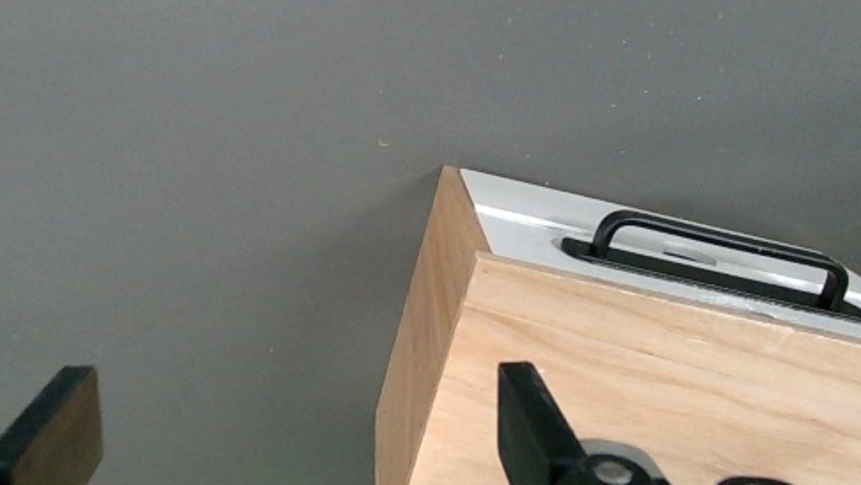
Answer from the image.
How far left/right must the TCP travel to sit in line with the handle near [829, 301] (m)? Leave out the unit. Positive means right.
0.329
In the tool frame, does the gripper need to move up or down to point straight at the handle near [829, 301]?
down
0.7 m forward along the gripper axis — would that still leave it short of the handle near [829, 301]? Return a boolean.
false
